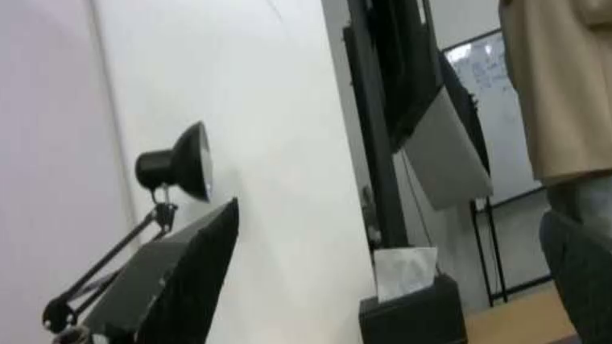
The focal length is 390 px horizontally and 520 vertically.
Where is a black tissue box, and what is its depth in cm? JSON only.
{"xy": [419, 322], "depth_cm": 74.6}
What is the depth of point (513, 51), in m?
1.48
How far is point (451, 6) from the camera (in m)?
3.14
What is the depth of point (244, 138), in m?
0.97
